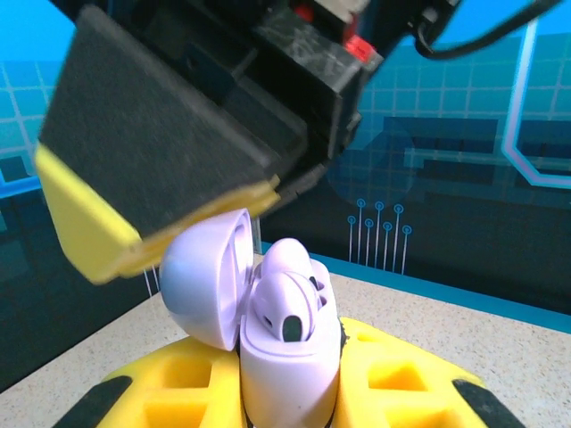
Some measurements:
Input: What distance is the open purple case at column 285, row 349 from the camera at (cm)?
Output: ~6.0 centimeters
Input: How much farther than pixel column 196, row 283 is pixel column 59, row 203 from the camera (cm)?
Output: ~2.2 centimeters
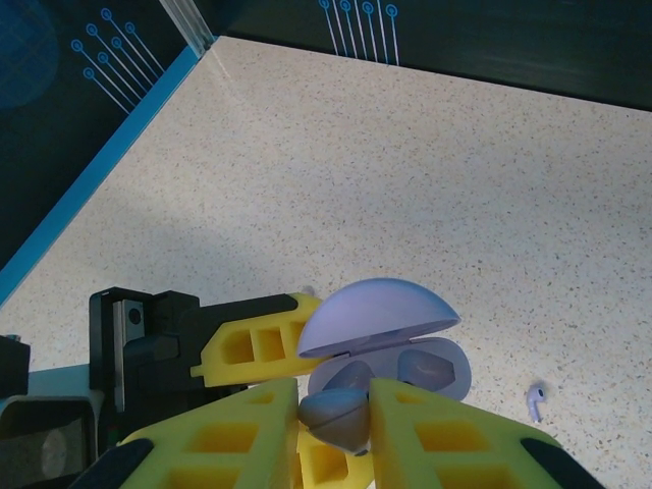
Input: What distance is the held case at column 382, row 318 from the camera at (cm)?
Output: ~10.6 centimeters
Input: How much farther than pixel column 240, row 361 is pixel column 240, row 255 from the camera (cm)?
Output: ~40.1 centimeters
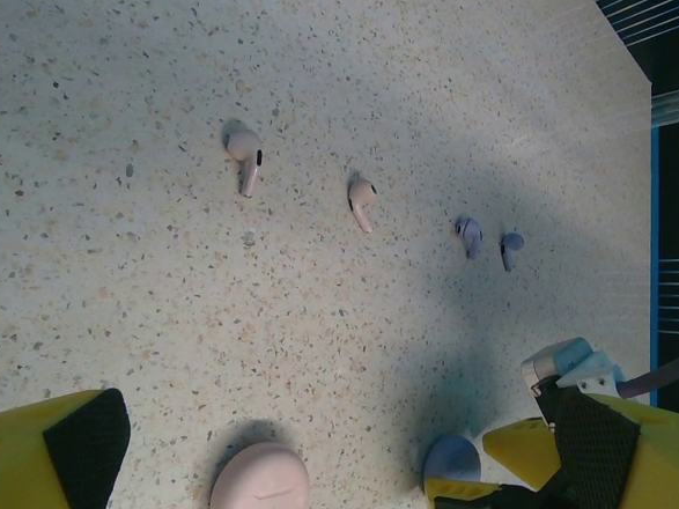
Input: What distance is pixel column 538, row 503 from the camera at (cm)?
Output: ~22.4 centimeters
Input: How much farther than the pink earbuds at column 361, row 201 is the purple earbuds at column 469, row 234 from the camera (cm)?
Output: ~6.9 centimeters
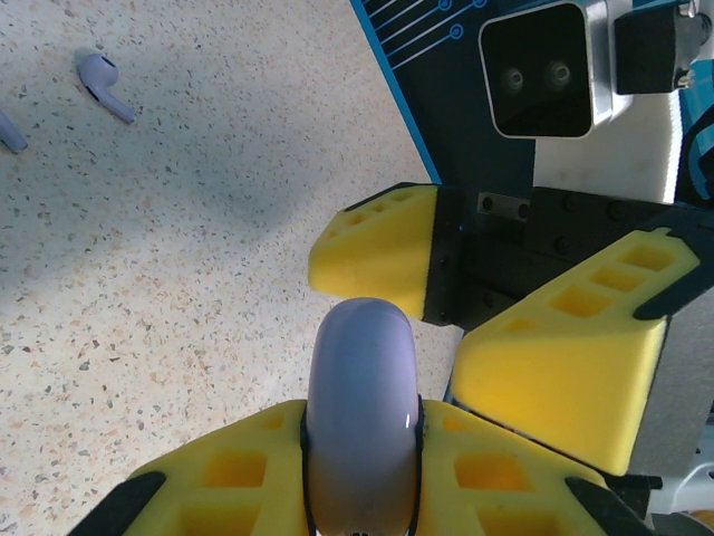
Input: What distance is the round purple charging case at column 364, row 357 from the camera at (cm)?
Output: ~7.4 centimeters
